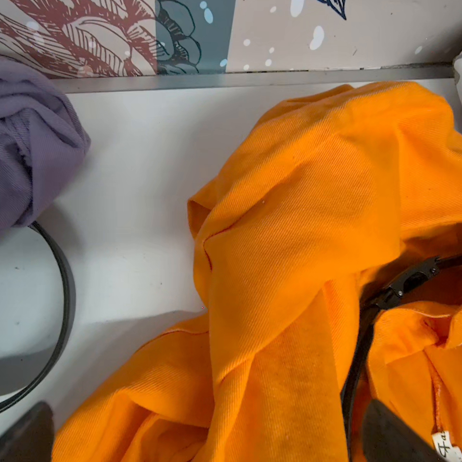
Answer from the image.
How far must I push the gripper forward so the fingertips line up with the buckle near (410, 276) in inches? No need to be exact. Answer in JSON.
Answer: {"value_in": 6}
